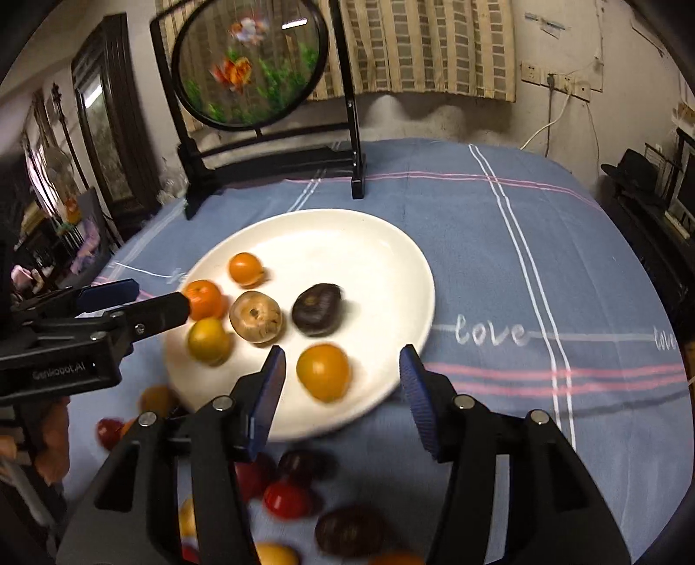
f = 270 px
Taking 300 cm as the threshold, is point (x=124, y=229) beyond it from the camera? no
I want to know how far point (x=336, y=385) is from the camera. (Unit: cm) A rough figure will do. 16 cm or so.
What's the range from the camera to point (x=528, y=241)? (Unit: cm) A rough figure will do. Somewhere near 25 cm.
which is nearer, point (x=322, y=201) or point (x=179, y=452) Point (x=179, y=452) is closest.
How far into the scene is point (x=161, y=392), counting from the camera? (Unit: cm) A rough figure will do. About 17 cm.
How far are point (x=528, y=241) and point (x=179, y=452) from each other? (Unit: cm) A rough figure will do. 35 cm or so.
Estimate the camera's range to point (x=396, y=64). (Unit: cm) A rough figure will do. I'd say 66 cm.
